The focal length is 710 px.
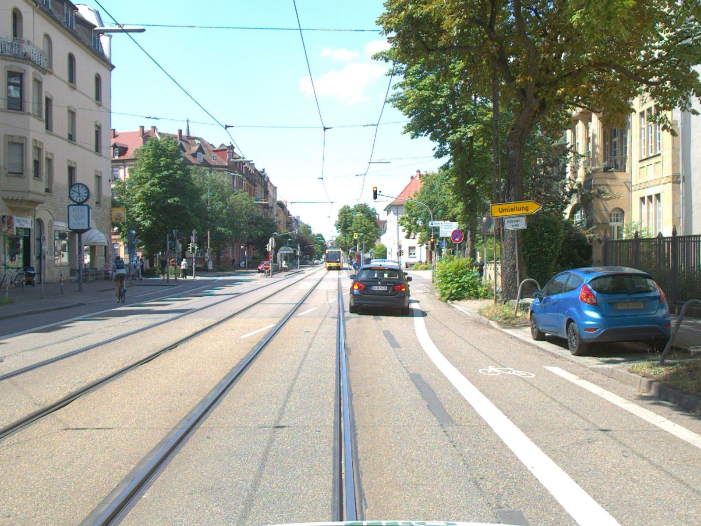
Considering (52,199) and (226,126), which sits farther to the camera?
(52,199)

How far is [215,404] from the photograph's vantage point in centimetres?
770

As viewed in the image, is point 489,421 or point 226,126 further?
point 226,126

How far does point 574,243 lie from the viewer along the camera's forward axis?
3648cm

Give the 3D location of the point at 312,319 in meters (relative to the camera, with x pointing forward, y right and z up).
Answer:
(18.34, -0.99, -1.40)

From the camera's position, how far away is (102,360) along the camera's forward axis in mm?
11098

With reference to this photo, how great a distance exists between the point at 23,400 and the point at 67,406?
78 cm

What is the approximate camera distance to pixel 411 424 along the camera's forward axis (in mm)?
6540

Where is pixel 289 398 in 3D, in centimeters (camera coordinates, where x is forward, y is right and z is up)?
(792, -68, -144)

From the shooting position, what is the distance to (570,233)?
35141 mm

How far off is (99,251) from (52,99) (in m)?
11.8

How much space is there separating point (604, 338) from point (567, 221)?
2291 cm

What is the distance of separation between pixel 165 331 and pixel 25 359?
432cm

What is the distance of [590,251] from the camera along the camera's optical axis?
1423 inches

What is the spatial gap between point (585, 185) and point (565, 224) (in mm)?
4519

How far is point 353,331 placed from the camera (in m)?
15.4

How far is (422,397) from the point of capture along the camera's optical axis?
7970 millimetres

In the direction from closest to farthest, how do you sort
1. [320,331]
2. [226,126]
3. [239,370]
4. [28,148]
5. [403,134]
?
1. [239,370]
2. [320,331]
3. [226,126]
4. [403,134]
5. [28,148]

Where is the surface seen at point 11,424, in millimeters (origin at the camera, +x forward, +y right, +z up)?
(6775, -3211, -1453)

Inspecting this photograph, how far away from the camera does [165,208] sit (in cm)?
7080

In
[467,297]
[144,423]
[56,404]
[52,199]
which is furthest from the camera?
[52,199]

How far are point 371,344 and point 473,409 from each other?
5761 mm

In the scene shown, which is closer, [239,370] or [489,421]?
[489,421]
